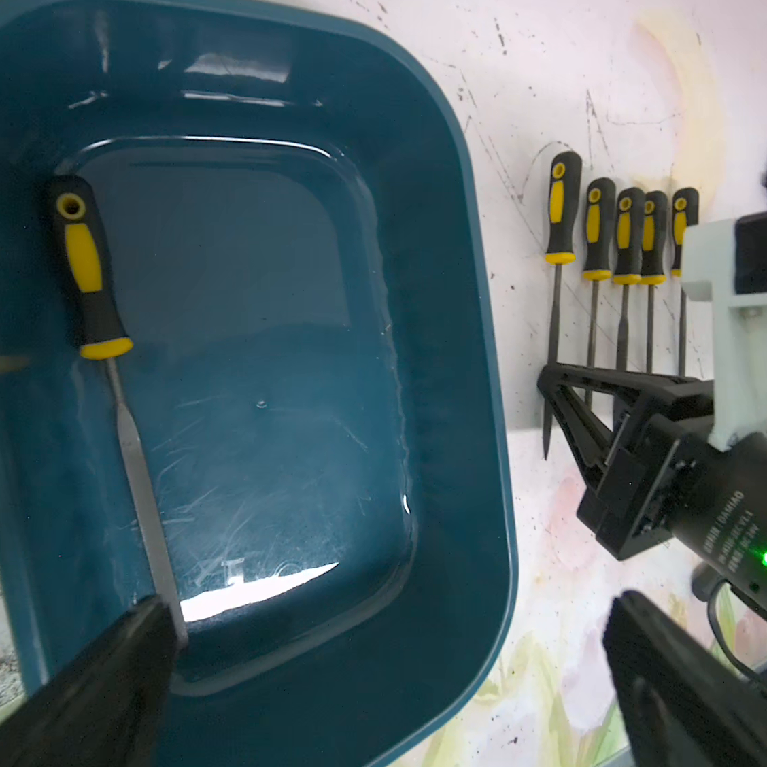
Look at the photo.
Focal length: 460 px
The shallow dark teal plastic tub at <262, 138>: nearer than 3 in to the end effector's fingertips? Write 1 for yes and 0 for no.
0
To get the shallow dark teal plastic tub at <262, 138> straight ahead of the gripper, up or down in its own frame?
up
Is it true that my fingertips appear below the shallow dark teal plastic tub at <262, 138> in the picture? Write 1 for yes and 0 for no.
1
